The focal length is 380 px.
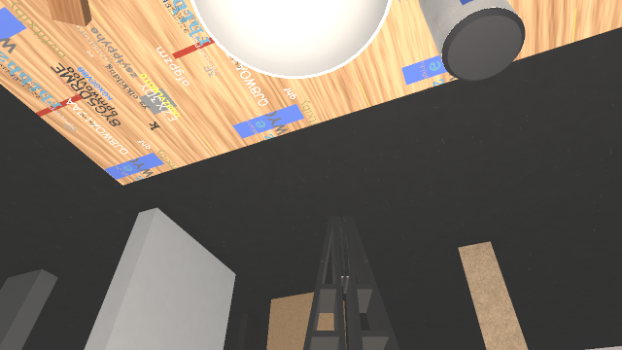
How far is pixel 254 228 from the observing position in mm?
2262

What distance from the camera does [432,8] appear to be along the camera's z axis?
350 mm

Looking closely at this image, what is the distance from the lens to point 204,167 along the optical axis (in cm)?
187.4

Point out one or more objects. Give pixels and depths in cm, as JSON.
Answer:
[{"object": "can", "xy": [474, 35], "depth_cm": 30.6}]

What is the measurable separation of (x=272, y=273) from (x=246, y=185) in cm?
95.5

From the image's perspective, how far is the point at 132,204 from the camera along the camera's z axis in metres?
2.107

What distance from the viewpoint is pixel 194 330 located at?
214.7 cm

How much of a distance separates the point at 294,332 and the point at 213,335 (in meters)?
0.665

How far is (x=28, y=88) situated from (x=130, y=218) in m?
1.869

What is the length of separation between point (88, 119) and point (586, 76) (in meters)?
1.677

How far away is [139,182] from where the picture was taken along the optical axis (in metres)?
1.965

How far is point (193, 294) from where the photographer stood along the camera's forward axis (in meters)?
2.216

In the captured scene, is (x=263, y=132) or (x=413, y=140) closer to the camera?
(x=263, y=132)

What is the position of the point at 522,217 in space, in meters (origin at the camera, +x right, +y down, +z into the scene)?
(1.187, 0.237, 2.128)

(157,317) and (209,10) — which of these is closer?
(209,10)

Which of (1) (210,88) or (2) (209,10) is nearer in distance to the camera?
(2) (209,10)

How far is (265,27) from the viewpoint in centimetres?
40.6

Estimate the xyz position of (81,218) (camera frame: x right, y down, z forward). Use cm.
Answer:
(-134.2, 25.3, 221.3)
